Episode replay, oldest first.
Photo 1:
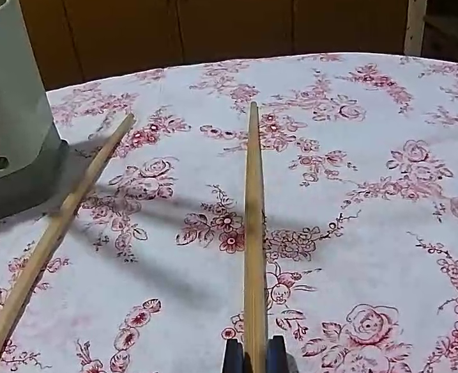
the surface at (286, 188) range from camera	0.19 m
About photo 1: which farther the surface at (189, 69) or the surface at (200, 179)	the surface at (189, 69)
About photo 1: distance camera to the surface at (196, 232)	0.17 m
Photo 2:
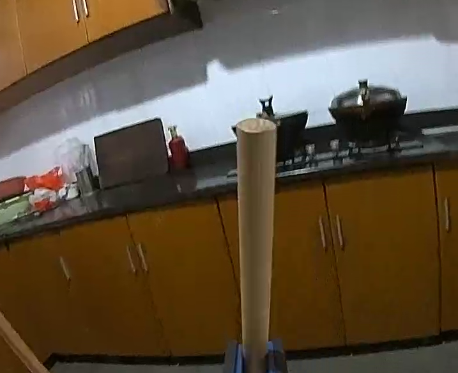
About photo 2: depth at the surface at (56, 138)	2.18 m
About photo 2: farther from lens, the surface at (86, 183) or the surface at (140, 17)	the surface at (86, 183)
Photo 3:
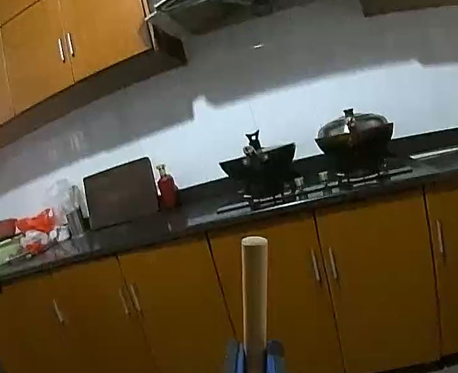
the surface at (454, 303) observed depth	1.18 m
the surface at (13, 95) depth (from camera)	1.74 m
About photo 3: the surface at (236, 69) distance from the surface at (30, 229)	1.42 m
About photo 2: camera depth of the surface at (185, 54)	1.89 m
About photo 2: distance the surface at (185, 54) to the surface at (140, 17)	0.39 m
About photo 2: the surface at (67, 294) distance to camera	1.67 m
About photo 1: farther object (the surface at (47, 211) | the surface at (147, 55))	the surface at (147, 55)
